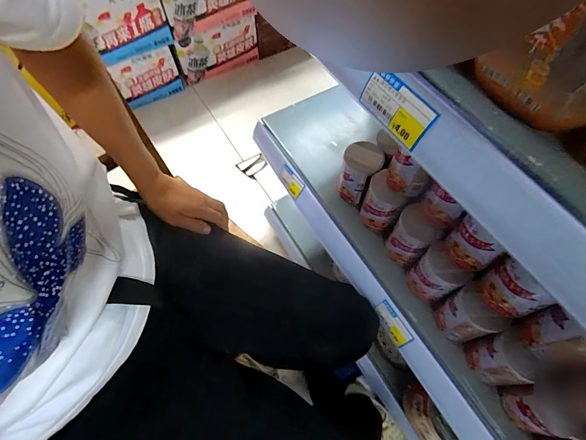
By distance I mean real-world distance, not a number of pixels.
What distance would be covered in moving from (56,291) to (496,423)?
543mm

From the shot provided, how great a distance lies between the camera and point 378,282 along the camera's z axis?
21.34 inches

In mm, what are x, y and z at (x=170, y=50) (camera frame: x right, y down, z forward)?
(-479, -663, 1310)

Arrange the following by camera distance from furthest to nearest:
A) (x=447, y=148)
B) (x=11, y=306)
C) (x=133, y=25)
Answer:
(x=133, y=25), (x=447, y=148), (x=11, y=306)

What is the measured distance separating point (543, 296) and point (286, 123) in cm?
54.2

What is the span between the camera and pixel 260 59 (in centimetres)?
158.5

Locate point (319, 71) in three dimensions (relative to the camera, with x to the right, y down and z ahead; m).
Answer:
(0.119, -0.663, 1.491)

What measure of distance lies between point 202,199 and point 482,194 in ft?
1.271

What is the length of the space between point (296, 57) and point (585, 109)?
150.5 cm

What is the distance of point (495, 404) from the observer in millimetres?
464

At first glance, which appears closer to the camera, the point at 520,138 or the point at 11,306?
the point at 11,306

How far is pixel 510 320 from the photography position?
0.411m

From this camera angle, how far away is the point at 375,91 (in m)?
0.287

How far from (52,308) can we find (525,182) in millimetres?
335

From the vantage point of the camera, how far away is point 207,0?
48.09 inches

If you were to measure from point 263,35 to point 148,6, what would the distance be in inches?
20.11

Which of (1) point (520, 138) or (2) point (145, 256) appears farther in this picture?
(2) point (145, 256)

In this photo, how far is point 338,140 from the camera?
68.9 centimetres

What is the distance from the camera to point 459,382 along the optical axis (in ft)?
1.587

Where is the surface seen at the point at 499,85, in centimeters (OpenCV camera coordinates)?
(14.7, -9.5, 23.8)

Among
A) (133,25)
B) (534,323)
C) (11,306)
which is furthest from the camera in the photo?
(133,25)

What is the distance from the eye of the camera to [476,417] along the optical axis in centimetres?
46.5

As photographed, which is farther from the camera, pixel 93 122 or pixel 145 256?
pixel 145 256
